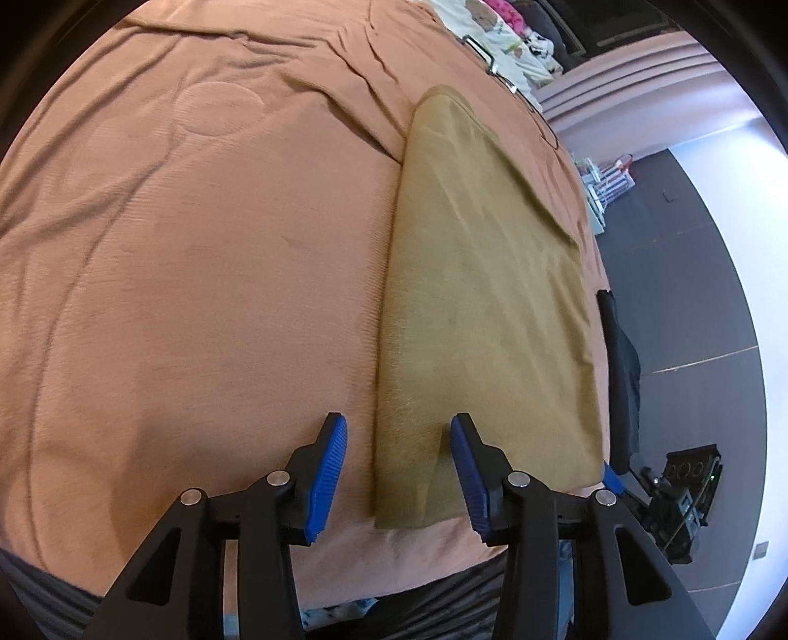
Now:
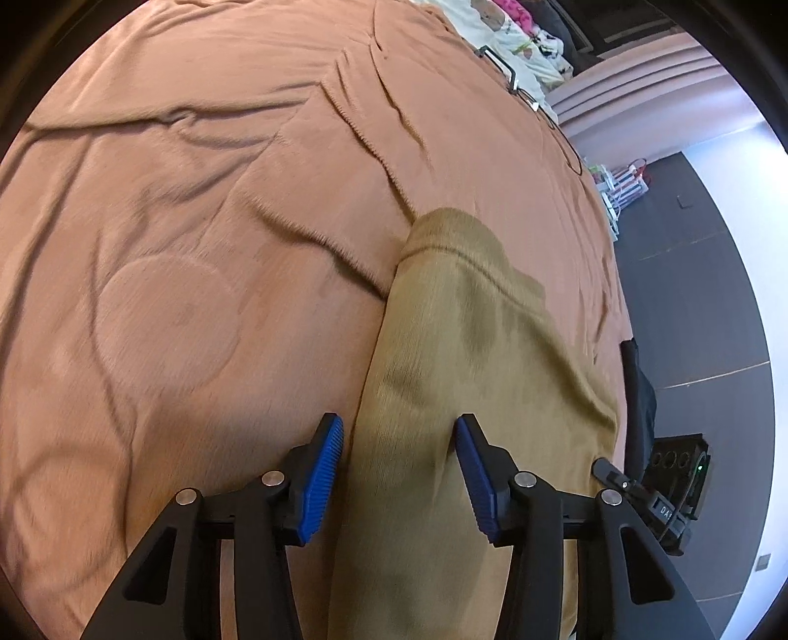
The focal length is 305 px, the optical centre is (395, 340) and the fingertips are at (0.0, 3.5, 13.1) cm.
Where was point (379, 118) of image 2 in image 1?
[366, 62]
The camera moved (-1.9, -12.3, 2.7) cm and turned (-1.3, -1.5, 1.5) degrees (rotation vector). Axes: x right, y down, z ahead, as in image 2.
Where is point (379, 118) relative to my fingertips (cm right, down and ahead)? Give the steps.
In image 1: (366, 62)
Lens distortion: too large to triangulate
Depth by eye ≈ 16.9 cm
Right of the camera ≈ -1.1 cm
Down from the camera ≈ -15.4 cm
From the fingertips = (right, down, depth) − fingertips = (-1.1, -15.4, 16.9) − (0.0, 3.5, 13.1) = (-1.1, -18.9, 3.8) cm
Between the fingers? no
